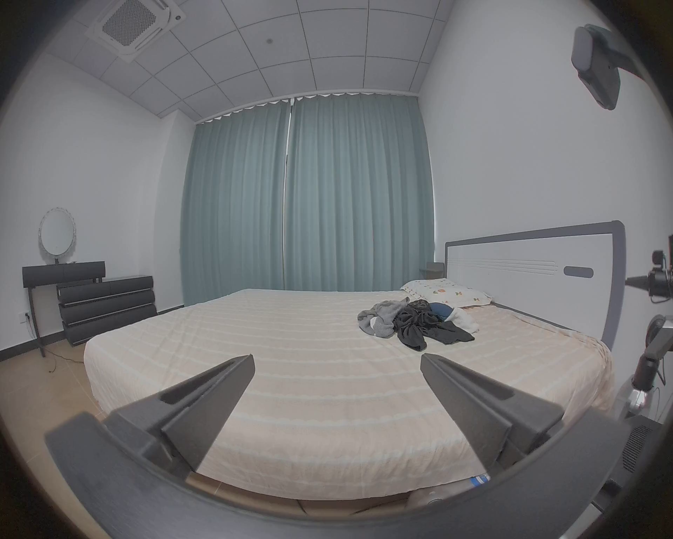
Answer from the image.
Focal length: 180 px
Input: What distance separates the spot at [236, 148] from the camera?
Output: 1.94 m
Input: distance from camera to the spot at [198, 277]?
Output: 2.08 m
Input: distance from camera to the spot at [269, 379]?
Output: 0.41 m
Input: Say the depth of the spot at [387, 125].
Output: 1.80 m
